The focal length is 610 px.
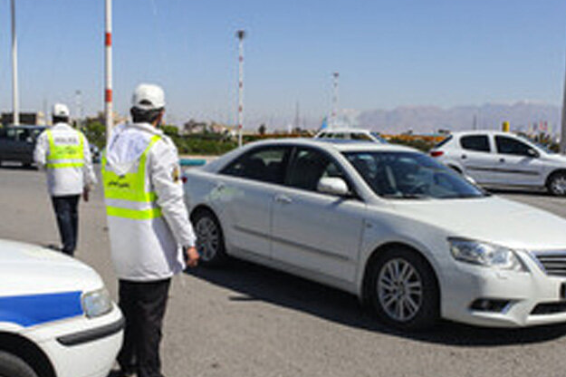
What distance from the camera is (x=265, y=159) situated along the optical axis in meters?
6.19

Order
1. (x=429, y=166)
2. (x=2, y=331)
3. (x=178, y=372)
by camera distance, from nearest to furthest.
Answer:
(x=2, y=331) → (x=178, y=372) → (x=429, y=166)

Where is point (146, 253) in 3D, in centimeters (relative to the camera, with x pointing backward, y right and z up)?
(-335, -76, -36)

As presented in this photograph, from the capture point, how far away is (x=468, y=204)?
205 inches

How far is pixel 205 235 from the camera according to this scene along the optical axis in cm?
653

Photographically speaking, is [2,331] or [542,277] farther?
[542,277]

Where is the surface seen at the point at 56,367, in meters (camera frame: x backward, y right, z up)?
(-2.69, -1.03, -0.81)

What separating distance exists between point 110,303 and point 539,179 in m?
14.0

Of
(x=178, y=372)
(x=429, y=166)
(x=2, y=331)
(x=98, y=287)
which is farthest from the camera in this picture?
(x=429, y=166)

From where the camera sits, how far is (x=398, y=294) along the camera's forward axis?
4.72 m

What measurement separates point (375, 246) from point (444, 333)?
845 mm

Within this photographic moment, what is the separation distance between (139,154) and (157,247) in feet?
1.74

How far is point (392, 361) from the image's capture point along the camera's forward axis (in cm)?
411

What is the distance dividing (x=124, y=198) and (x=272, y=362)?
59.8 inches

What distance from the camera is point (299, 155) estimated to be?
19.3ft

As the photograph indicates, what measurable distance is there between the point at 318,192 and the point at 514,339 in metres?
2.00

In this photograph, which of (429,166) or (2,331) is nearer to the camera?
(2,331)

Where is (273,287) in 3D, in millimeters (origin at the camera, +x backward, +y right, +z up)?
(-5909, -90, -970)

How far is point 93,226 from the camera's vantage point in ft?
30.0

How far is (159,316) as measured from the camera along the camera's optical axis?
348cm

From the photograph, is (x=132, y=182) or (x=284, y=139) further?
(x=284, y=139)

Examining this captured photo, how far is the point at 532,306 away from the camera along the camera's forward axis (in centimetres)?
433

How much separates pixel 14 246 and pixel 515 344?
3533mm
